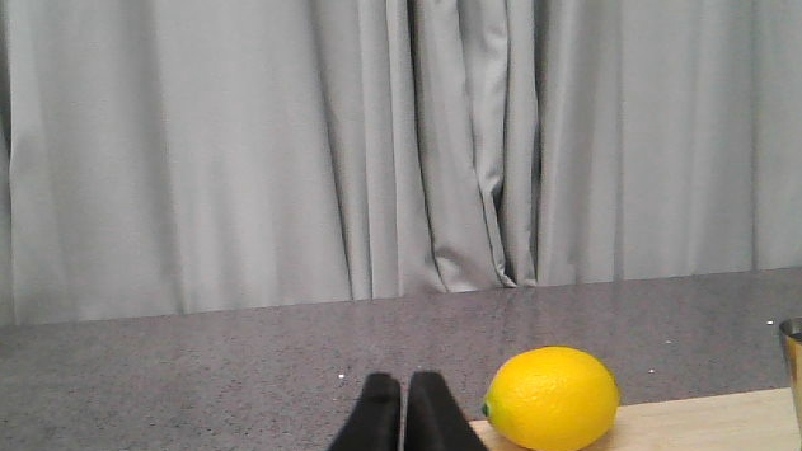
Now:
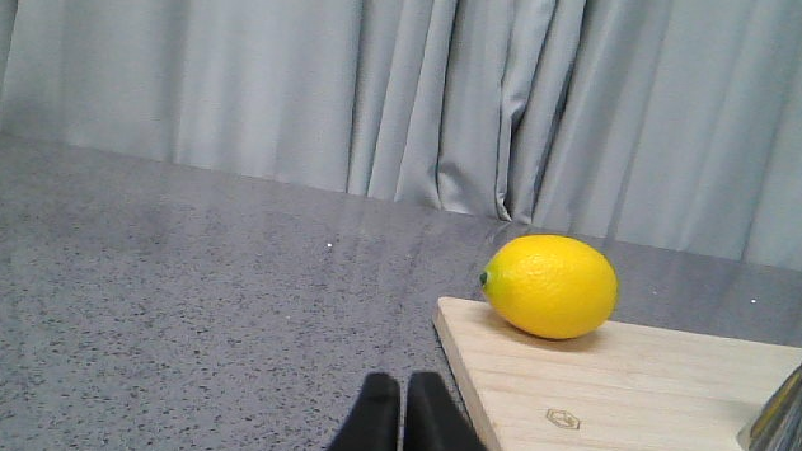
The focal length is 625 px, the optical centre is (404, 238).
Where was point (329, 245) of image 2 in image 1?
[341, 377]
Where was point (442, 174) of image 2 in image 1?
[440, 258]
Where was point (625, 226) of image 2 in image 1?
[630, 264]
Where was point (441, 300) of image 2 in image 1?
hidden
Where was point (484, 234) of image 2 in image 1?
[493, 310]
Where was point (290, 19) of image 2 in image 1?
[262, 157]
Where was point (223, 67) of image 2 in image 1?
[210, 214]
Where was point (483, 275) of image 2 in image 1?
[484, 406]
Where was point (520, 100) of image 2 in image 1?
[496, 176]
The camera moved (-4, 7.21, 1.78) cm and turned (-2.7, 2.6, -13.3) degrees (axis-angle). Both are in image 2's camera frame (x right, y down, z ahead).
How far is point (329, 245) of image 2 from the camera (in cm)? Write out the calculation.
Same point in image 1: (341, 377)
Lens distortion: small
Corrected for the turn = (341, 377) rotated by (2.7, -2.6, 13.3) degrees = (286, 326)
Parallax in y = 326 - 245 = 81 px
Pixels from centre = 326 - 238 = 88 px
Depth = (focal length * move down - pixels from centre * move ahead) / parallax = (625 * 7.21 - 88 * 1.78) / 81 = (4506.25 - 156.64) / 81 = 4349.61 / 81 = 53.7 cm
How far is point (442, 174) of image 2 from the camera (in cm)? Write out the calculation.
Same point in image 1: (440, 258)
Lens distortion: small
Corrected for the turn = (440, 258) rotated by (2.7, -2.6, 13.3) degrees = (410, 233)
Parallax in y = 233 - 174 = 59 px
Pixels from centre = 233 - 238 = -5 px
Depth = (focal length * move down - pixels from centre * move ahead) / parallax = (625 * 7.21 - (-5) * 1.78) / 59 = (4506.25 - (-8.9)) / 59 = 4515.15 / 59 = 76.5 cm
